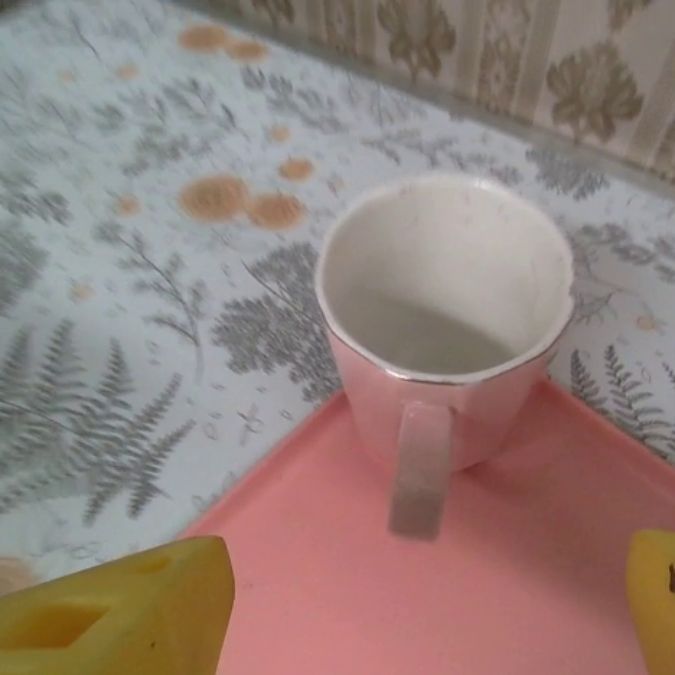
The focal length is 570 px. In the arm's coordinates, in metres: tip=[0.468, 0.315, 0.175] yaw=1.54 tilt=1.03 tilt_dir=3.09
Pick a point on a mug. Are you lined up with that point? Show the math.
Mug: at (443, 331)
Where the gripper would land if lowered vertically: (414, 654)
Error right in the image: about 0.011 m
Error up in the image: about 0.109 m
Image right, in the arm's axes = (cos(yaw), sin(yaw)) = (cos(1.54), sin(1.54)) = (0.031, 1.000)
Image up, in the arm's axes = (-sin(yaw), cos(yaw)) = (-1.000, 0.031)
Move = error right * image right + error up * image up = 0.011 * (0.031, 1.000) + 0.109 * (-1.000, 0.031) = (-0.109, 0.014) m
Goal = tip + move = (0.468, 0.315) + (-0.109, 0.014) = (0.359, 0.329) m
Distance to move = sqrt((-0.109)^2 + 0.014^2) = 0.110 m
Lined up (within 0.02 m)? 0.110 >= 0.02, so no
